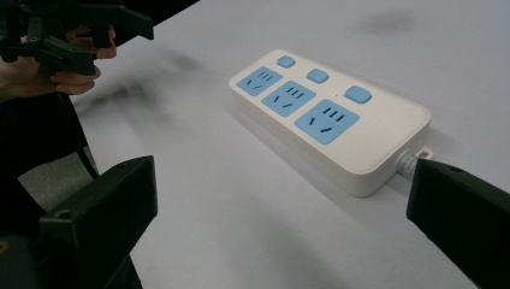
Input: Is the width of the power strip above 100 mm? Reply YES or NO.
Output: NO.
